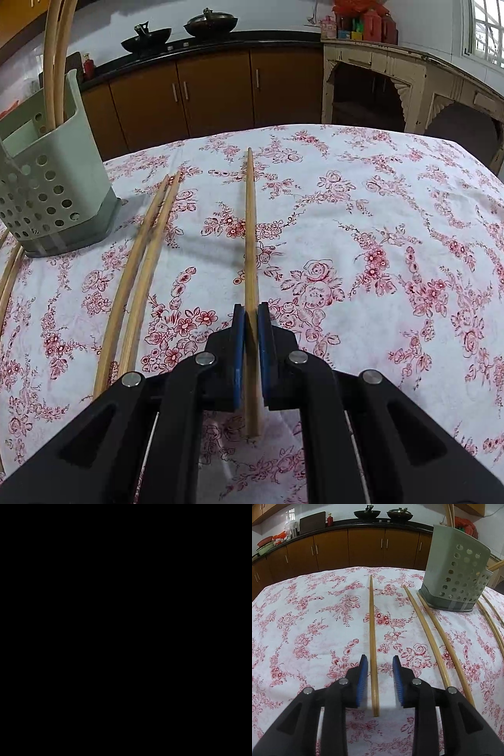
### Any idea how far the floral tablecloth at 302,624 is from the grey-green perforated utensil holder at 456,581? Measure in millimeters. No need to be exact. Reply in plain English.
A straight line from the floral tablecloth at 302,624 to the grey-green perforated utensil holder at 456,581 would be 253 millimetres long.

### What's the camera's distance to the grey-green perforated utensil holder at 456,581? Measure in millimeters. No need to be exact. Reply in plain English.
The distance between the lens and the grey-green perforated utensil holder at 456,581 is 150 millimetres.

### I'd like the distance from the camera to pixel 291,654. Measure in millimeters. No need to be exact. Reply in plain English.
In camera coordinates, pixel 291,654 has a depth of 127 millimetres.

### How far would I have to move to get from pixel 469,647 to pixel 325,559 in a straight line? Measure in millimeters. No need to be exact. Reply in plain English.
Pixel 325,559 lies at a distance from pixel 469,647 of about 1446 millimetres.

